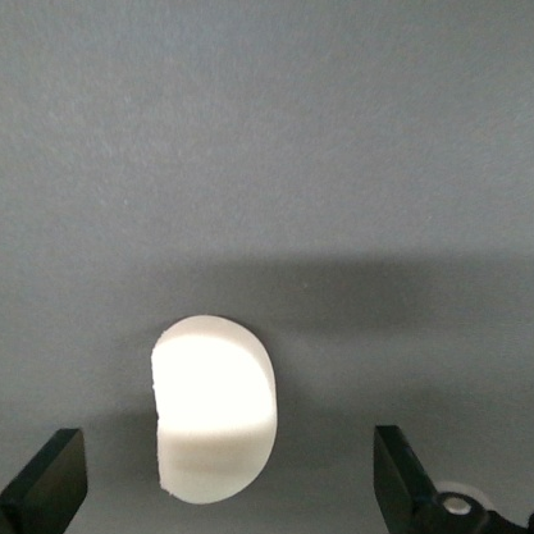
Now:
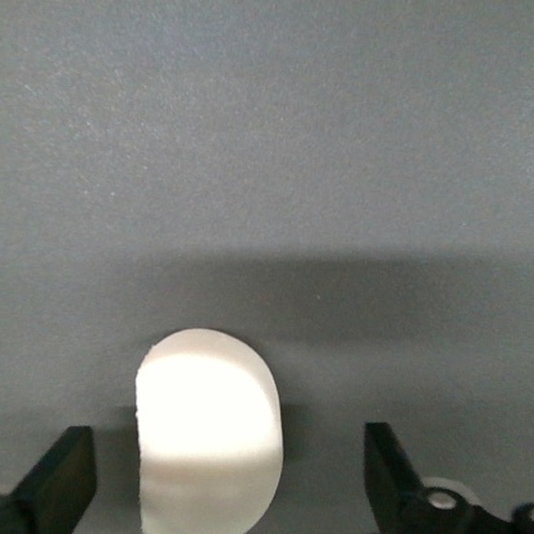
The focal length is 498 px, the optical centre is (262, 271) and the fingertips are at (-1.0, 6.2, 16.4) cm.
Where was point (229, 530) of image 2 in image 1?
[234, 486]
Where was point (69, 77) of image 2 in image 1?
[86, 104]
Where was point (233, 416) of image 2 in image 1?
[235, 388]
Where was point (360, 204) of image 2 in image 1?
[339, 203]
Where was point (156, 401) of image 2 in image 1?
[171, 374]
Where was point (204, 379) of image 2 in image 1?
[209, 357]
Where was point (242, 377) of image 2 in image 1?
[243, 355]
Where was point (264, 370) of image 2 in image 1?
[261, 350]
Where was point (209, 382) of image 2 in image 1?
[213, 359]
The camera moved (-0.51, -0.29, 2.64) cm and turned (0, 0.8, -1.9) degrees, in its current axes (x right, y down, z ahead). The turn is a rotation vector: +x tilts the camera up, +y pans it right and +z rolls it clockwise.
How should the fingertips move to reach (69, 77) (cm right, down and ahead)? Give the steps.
Same point in image 1: (86, 104)
Lens distortion: small
Without the rotation = (86, 104) rotated by (0, -0.8, 1.9) degrees = (84, 97)
Shift in y = 97 - 77 = 20 px
Pixels from centre = 97 - 271 = -174 px
Depth = (focal length * move down - pixels from centre * move ahead) / shift = (498 * (-0.29) - (-174) * 2.64) / 20 = (-144.42 - (-459.36)) / 20 = 314.94 / 20 = 15.7 cm
Right of the camera = (x - centre x) * depth / focal length = (69 - 262) * 15.7 / 498 = -6.1 cm
Down from the camera = (y - centre y) * depth / focal length = (77 - 271) * 15.7 / 498 = -6.1 cm
From the fingertips = (right, down, depth) - fingertips = (-6.1, -6.1, 15.7) - (-1.0, 6.2, 16.4) = (-5.1, -12.3, -0.7) cm
Is that point where the fingertips would close? no
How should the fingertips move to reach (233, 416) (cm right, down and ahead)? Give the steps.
Same point in image 1: (235, 388)
Lens distortion: small
Without the rotation = (235, 388) rotated by (0, -0.8, 1.9) degrees = (224, 387)
Shift in y = 387 - 416 = -29 px
Pixels from centre = 387 - 271 = 116 px
Depth = (focal length * move down - pixels from centre * move ahead) / shift = (498 * (-0.29) - 116 * 2.64) / (-29) = (-144.42 - 306.24) / (-29) = -450.66 / (-29) = 15.5 cm
Right of the camera = (x - centre x) * depth / focal length = (233 - 262) * 15.5 / 498 = -0.9 cm
Down from the camera = (y - centre y) * depth / focal length = (416 - 271) * 15.5 / 498 = 4.5 cm
From the fingertips = (right, down, depth) - fingertips = (-0.9, 4.5, 15.5) - (-1.0, 6.2, 16.4) = (0.1, -1.7, -0.9) cm
Is that point where the fingertips would close? maybe
